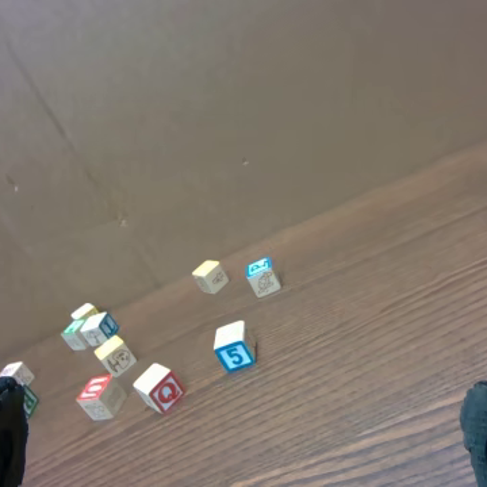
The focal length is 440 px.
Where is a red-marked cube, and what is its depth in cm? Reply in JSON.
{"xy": [100, 399], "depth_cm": 42.2}
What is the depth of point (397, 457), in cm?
26.7
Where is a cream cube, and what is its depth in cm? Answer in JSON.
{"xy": [115, 356], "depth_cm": 48.9}
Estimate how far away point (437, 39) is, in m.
0.544
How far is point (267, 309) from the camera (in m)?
0.477
